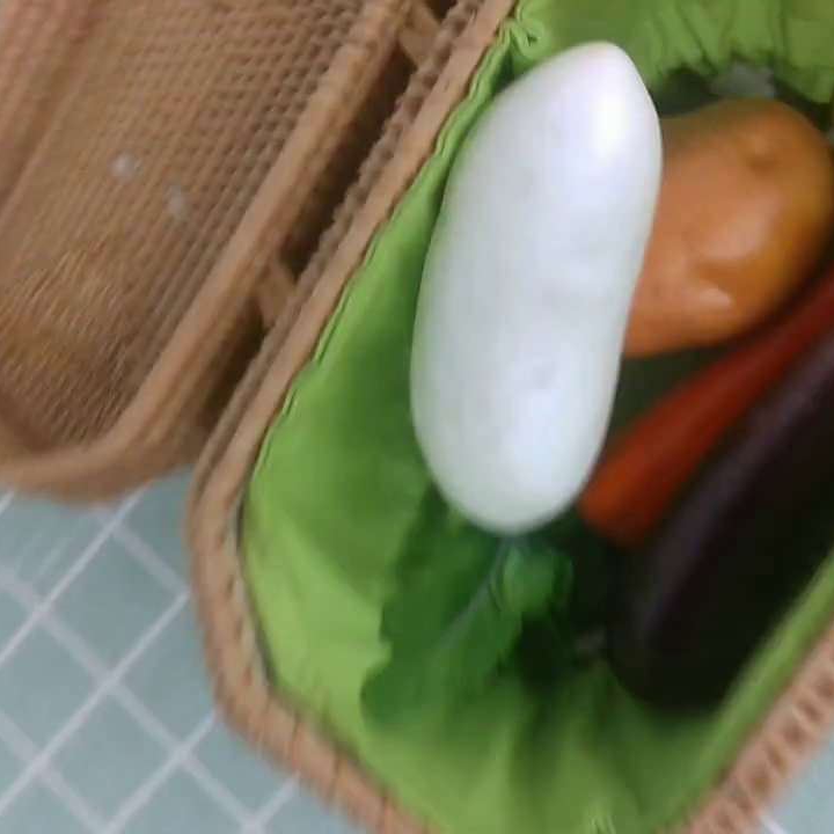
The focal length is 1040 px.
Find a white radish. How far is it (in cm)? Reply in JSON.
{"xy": [536, 291], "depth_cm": 24.6}
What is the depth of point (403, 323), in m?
0.273
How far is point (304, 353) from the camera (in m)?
0.251
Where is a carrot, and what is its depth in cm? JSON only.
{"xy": [756, 372], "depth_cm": 31.4}
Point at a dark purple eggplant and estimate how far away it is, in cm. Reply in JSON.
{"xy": [780, 499], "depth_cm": 28.3}
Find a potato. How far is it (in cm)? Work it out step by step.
Pixel: (739, 221)
Endpoints: (720, 341), (761, 100)
Span in pixels = sqrt((761 - 720)^2 + (341 - 100)^2) = 244 px
True span ≈ 6.8 cm
Depth = focal length * true span / span in pixels = 1040 * 6.8 / 244 = 29.0 cm
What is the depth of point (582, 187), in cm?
23.9
